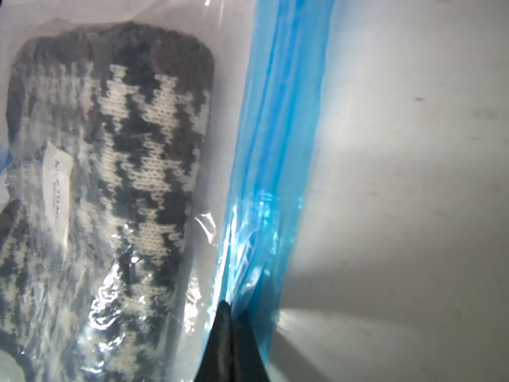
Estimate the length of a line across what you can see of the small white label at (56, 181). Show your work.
Physical span ≈ 4.5 cm
Edge pixels: (52, 235), (59, 149)
Span in the image = √((59 − 52)² + (235 − 149)²) = 86 px
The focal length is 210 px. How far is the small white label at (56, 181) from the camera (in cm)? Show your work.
Distance from the camera = focal length × physical span ÷ span in the image = 210 × 4.5 ÷ 86 = 11.0 cm
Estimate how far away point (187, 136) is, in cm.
9.0
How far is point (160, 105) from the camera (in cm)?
8.5
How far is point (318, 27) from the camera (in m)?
0.072
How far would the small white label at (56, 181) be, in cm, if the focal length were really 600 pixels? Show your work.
Distance from the camera = focal length × physical span ÷ span in the image = 600 × 4.5 ÷ 86 = 31.4 cm
